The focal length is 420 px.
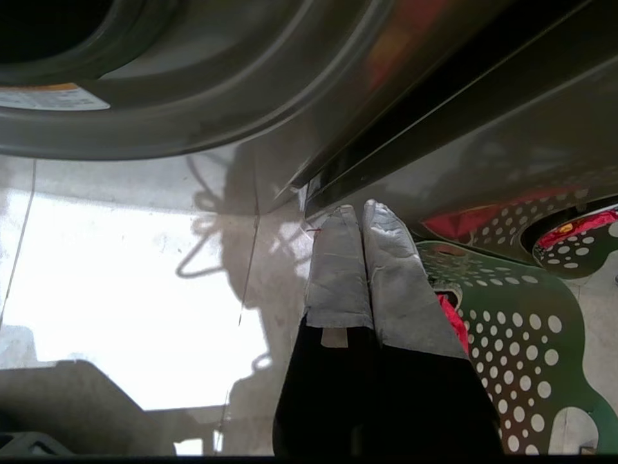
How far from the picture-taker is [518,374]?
549 millimetres

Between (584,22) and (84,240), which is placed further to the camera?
(84,240)

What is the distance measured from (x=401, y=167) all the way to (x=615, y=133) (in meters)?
0.148

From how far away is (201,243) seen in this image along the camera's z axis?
0.703 meters

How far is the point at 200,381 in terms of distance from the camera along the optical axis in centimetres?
68.0

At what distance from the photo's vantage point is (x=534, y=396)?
0.525 metres

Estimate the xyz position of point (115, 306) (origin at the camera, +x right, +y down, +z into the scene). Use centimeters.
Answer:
(-30.6, 11.7, 66.5)

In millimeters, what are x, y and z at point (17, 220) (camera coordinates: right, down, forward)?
(-448, -18, 648)

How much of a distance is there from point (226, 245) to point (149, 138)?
0.365 meters

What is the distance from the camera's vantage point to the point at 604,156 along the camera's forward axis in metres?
0.216

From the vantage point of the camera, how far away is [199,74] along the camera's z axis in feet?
0.936

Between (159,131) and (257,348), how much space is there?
452mm

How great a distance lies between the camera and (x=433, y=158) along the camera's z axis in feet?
0.943

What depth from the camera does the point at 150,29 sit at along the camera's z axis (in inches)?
10.00

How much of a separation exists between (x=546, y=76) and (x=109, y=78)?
0.949 ft

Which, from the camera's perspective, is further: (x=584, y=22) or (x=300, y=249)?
(x=300, y=249)

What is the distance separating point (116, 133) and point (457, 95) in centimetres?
27.9

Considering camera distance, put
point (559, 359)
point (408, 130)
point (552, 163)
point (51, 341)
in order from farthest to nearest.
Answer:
point (51, 341), point (559, 359), point (408, 130), point (552, 163)

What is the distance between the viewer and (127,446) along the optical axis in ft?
2.129

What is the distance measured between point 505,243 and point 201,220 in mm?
485

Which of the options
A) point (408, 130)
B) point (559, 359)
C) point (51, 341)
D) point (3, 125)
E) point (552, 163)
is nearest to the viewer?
point (552, 163)

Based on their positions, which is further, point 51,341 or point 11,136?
point 51,341

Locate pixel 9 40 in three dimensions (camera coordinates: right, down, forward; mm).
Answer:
(-211, -135, 298)
